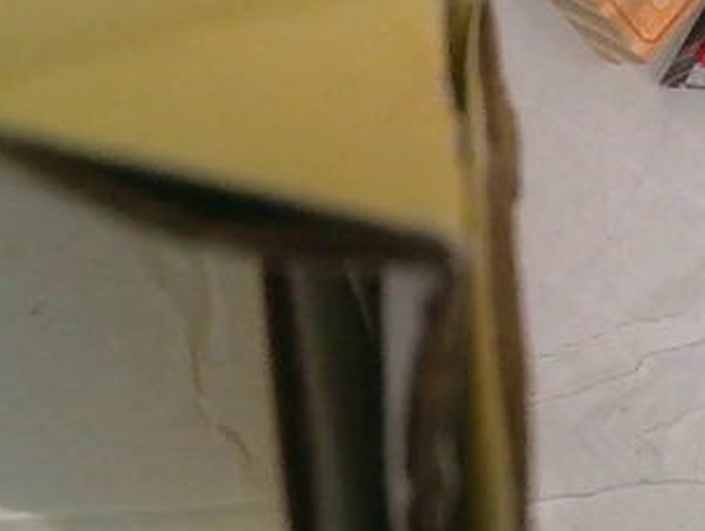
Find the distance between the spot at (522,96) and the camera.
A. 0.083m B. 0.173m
B
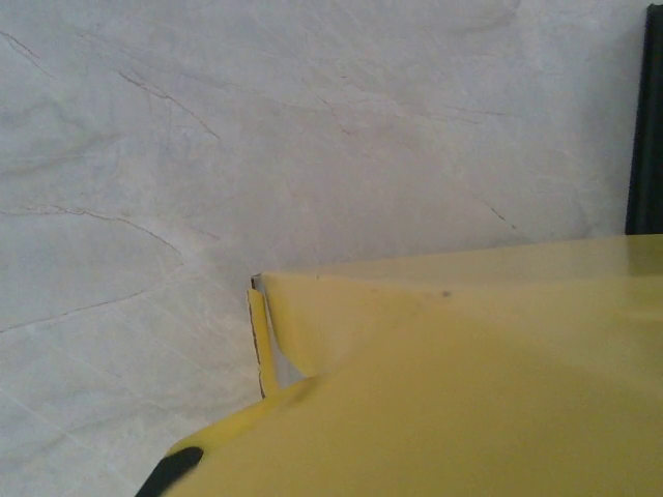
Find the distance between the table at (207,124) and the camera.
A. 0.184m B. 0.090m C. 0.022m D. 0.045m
A
